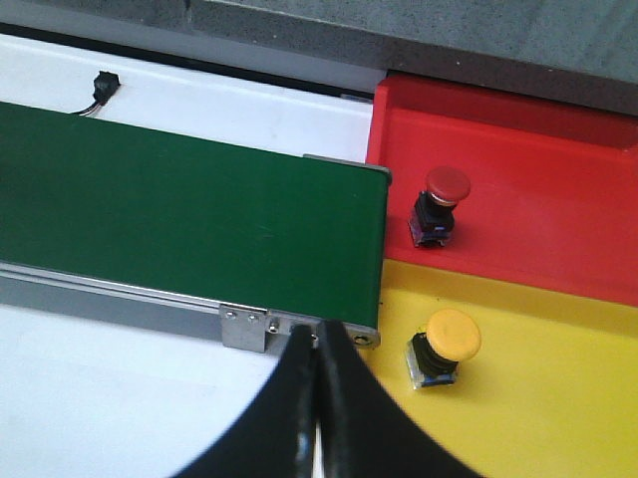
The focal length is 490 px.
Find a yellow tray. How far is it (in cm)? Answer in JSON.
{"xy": [543, 403], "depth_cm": 38.7}
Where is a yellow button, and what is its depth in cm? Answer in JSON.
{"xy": [453, 334], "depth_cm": 33.6}
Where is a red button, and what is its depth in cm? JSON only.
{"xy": [446, 181], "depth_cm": 41.2}
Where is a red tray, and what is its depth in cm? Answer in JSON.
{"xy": [548, 216], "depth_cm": 50.1}
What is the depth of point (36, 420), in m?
0.346
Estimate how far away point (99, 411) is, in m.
0.353
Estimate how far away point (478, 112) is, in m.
0.562
